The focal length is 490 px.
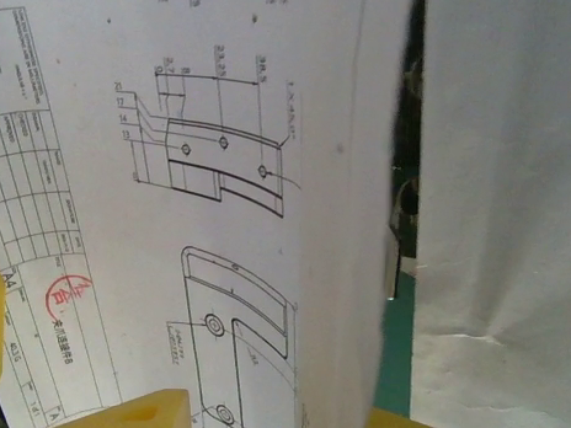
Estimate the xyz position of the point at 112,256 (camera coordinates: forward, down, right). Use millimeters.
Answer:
(171, 15, -63)

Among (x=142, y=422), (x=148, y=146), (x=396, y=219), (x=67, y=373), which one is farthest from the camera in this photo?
(x=67, y=373)

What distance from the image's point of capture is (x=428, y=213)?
100mm

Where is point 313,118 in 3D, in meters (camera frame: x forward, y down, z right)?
(0.107, -0.021, 0.006)

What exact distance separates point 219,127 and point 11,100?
0.08 m

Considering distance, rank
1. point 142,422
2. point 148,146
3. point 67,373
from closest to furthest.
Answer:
point 142,422 < point 148,146 < point 67,373

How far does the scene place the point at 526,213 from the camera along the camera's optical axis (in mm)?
89

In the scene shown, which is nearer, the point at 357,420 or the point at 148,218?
the point at 357,420

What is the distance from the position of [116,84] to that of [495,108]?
10.4 cm

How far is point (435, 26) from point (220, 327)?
0.352 ft

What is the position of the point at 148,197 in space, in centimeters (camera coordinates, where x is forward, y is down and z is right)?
(15.2, -0.5, -4.4)

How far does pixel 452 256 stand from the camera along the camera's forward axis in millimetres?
100

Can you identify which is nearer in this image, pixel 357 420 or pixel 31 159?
pixel 357 420

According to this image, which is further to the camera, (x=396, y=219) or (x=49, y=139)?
(x=49, y=139)

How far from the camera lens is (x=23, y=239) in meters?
0.17

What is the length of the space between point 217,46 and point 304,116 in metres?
0.03

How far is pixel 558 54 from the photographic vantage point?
7.8 centimetres

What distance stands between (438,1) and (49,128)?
0.424 ft

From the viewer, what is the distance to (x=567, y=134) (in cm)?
8.1

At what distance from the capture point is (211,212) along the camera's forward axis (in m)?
0.14

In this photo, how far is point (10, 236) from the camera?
6.43 inches

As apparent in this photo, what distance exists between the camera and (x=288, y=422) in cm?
14.9

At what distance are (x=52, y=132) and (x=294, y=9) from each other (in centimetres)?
10.0
